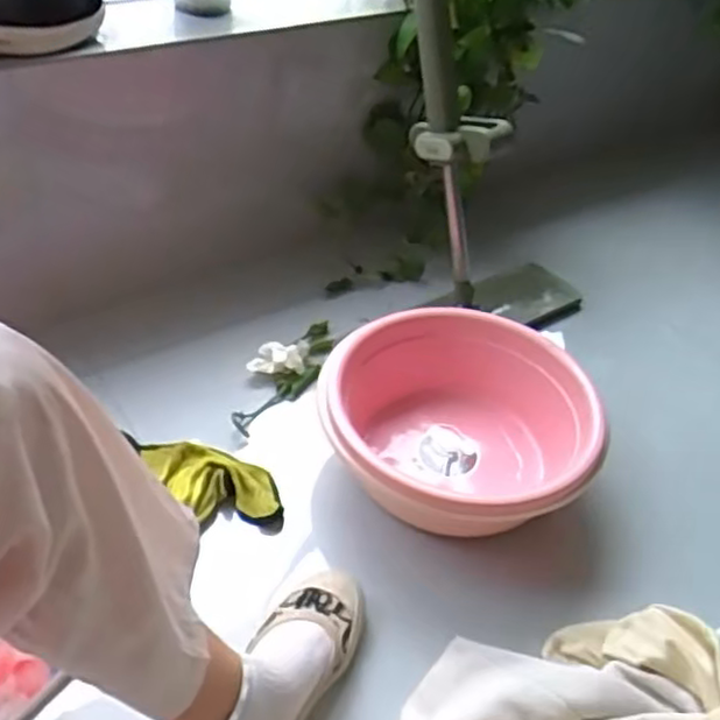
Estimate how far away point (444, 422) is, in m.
0.843
